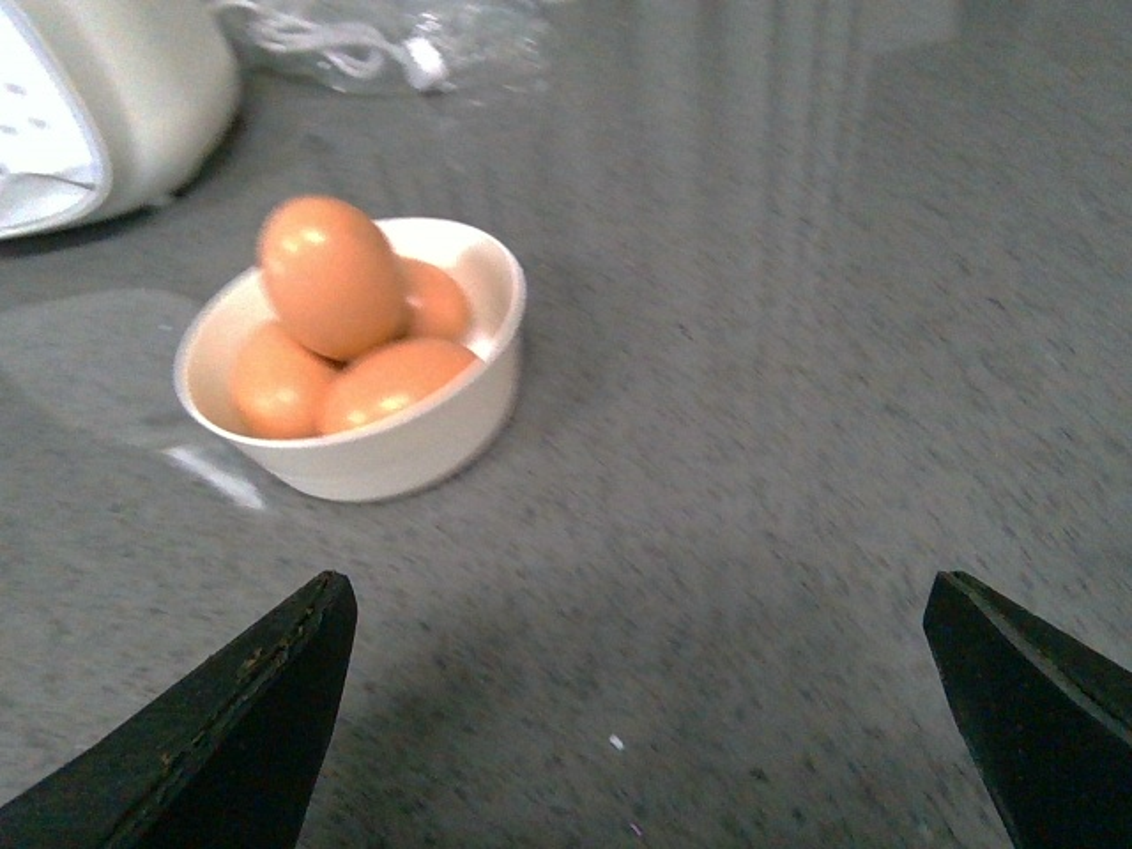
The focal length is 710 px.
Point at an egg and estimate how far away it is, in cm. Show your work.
Position in the image: (331, 275)
Edge pixels: (293, 198), (368, 348)
Size in the image = sqrt((368 - 293)**2 + (348 - 198)**2) = 168 px
Physical size ~ 5.0 cm
Distance from the camera = focal length * physical size / size in the image = 710 * 5.0 / 168 = 21.1 cm
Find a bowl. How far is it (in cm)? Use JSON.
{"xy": [407, 451], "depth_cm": 21.6}
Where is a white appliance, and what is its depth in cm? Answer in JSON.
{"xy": [119, 89], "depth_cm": 36.6}
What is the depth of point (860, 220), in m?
0.317
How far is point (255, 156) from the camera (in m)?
0.468
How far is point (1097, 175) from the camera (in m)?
0.313
